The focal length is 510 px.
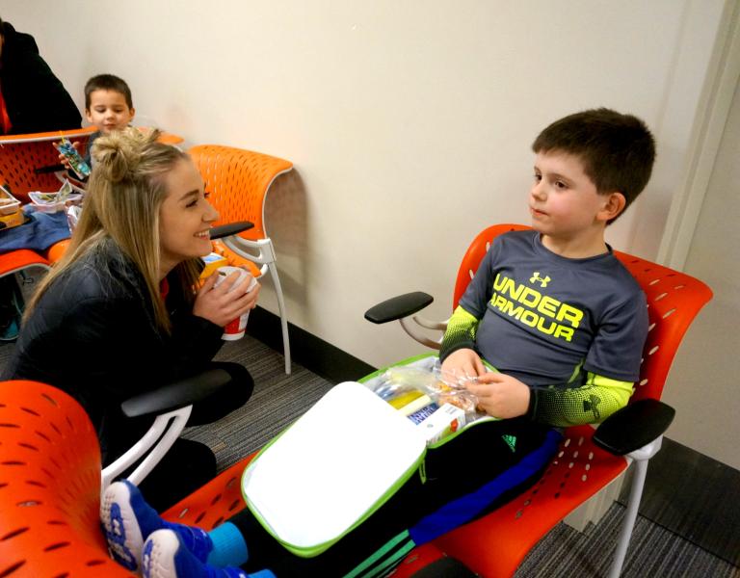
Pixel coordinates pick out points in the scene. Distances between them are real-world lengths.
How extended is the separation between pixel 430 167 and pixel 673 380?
0.91 m

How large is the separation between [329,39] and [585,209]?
3.58 feet

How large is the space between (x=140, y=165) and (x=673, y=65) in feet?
3.81

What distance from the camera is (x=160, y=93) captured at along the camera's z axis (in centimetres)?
249

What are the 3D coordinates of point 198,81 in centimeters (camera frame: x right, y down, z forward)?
(-75, -91, 225)

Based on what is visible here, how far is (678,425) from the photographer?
143 cm

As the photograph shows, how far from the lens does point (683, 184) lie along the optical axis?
3.67 ft

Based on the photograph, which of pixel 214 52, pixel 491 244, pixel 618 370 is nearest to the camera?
pixel 618 370

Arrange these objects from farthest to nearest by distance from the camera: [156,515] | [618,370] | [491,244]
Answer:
[491,244] > [618,370] > [156,515]

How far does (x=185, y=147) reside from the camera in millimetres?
2480

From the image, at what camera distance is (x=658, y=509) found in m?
1.55

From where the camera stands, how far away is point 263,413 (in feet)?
6.77

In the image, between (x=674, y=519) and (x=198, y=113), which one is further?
(x=198, y=113)

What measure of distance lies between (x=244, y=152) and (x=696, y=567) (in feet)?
6.72

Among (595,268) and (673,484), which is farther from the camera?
(673,484)

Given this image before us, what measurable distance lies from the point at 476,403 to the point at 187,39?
201 centimetres

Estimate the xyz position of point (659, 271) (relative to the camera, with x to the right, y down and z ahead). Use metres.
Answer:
(0.63, -0.04, 1.11)

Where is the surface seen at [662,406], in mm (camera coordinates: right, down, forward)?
(552, 221, 967)

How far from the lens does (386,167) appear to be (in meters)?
1.68

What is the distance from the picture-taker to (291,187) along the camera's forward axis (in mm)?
2055

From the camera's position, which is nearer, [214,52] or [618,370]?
[618,370]

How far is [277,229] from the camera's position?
7.25 ft

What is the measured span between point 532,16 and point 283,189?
1163 mm
